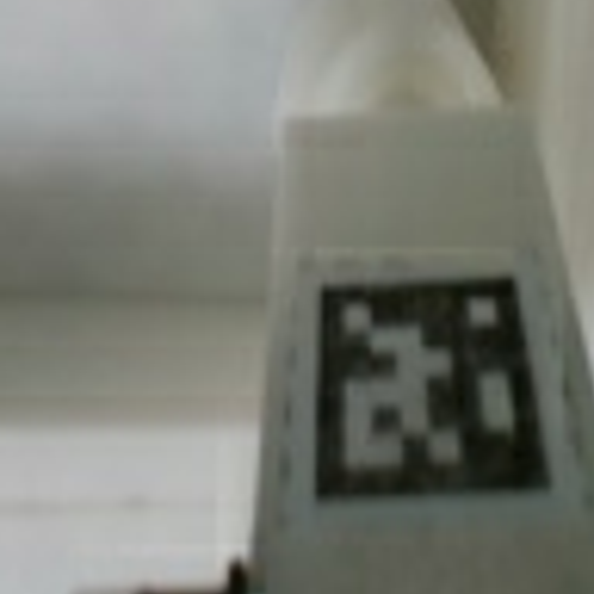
> I'd like to know which is nearer the camera: pixel 442,324 or pixel 151,21.
Pixel 442,324 is the nearer one.
> Please report the distance between the lens and pixel 219,399. Report lengths in m.
0.139 metres.
> Give me the depth of pixel 157,207. Report lengths in m.
Roughly 0.156 metres from the viewpoint.
> How far is pixel 182,108 from me, looking through this camera in m?
Approximately 0.155 metres.
> For this image, determine the depth of pixel 399,9. Report lengths in m.
I'd estimate 0.135 metres.
> What depth would a depth sensor at the camera report for pixel 287,399 in m?
Close to 0.078 metres.
> How far would I have to move to get from pixel 157,207 to pixel 219,399 in a straight line in m?
Around 0.025 metres, point to point.
